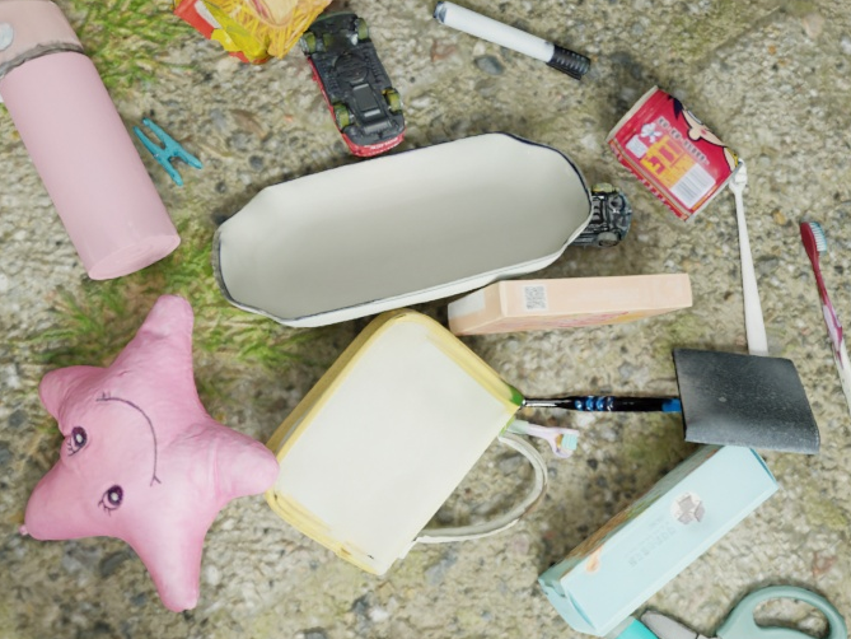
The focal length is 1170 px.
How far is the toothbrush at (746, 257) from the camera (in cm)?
93.5
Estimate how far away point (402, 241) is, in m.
0.809
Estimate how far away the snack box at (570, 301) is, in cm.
83.6
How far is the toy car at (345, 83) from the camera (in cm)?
87.3
